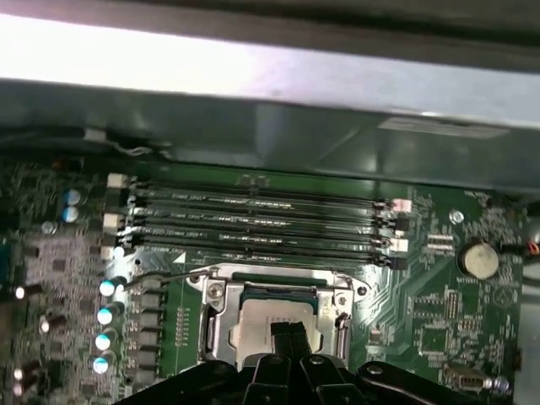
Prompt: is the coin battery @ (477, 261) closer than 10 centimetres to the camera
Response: No.

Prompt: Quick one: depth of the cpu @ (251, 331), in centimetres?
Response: 17.8 centimetres.

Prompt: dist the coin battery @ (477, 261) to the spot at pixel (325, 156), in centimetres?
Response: 11.7 centimetres.

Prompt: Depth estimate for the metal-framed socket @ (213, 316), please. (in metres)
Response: 0.182 metres.

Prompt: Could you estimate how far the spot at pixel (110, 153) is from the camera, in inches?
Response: 6.9 inches.

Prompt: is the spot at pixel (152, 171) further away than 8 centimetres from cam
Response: Yes.

